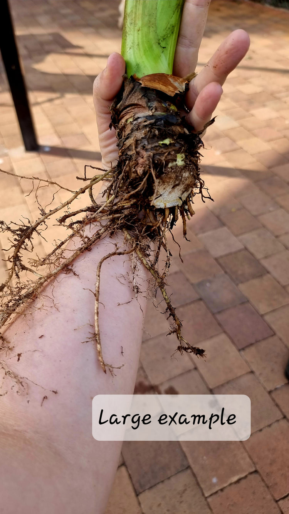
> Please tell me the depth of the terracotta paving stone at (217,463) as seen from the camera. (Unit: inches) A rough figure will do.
45 inches.
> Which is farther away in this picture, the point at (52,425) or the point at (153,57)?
The point at (153,57).
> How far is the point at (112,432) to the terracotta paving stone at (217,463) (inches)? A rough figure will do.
18 inches.
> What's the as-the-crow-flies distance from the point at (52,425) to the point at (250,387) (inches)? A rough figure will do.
27 inches.
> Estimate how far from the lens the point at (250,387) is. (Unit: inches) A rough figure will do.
50 inches.
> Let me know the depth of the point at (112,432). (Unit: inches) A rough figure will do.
31 inches.
